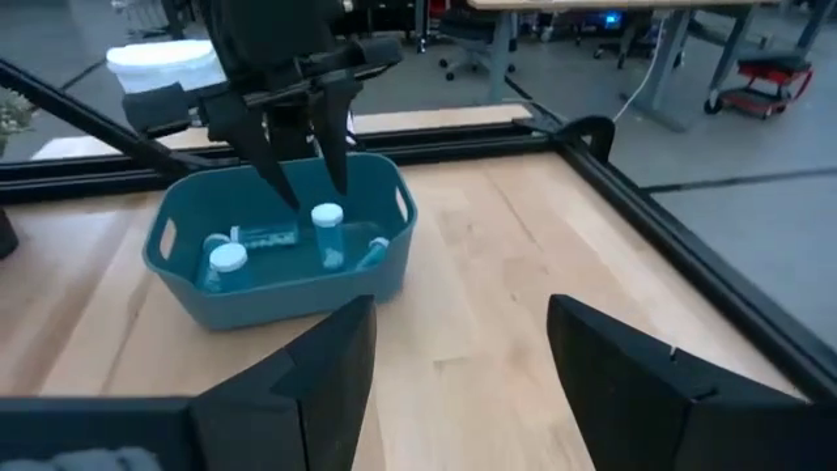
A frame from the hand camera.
The teal bin seen at x=281, y=297 sits 32.4 cm from the camera.
To line up with the teal bin seen at x=281, y=297, the gripper must shift left.
